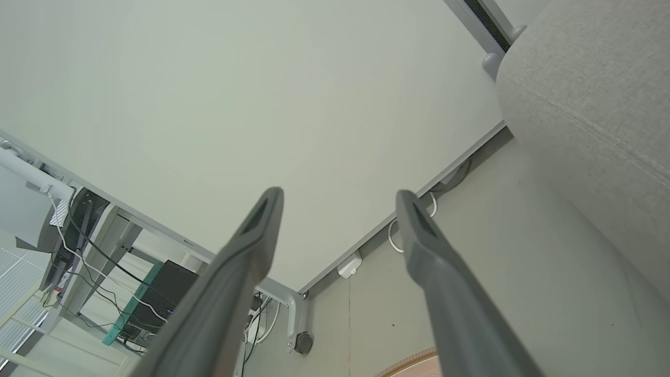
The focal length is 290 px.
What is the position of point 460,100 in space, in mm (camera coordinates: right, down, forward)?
(311, -220, 698)

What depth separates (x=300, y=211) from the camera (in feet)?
2.890

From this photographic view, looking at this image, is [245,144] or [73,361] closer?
[245,144]

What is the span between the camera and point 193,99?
0.701 m

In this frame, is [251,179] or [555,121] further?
[251,179]

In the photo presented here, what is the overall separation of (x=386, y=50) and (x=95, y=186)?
902mm

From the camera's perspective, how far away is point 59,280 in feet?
3.840

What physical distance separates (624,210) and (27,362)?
10.666 ft

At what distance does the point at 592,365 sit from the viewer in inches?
15.51

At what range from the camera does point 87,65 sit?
65.7 centimetres

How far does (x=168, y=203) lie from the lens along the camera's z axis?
86.6cm

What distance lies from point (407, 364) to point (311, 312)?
2.224 ft

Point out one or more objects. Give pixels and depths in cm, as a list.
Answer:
- seat (619, 92): 21.7 cm

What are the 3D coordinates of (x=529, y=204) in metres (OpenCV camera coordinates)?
(0.434, 0.037, 0.623)

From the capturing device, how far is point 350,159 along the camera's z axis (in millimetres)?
786

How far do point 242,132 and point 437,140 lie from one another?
0.514 m

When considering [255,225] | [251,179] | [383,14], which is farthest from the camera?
[251,179]

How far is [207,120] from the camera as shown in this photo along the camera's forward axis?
2.394 feet
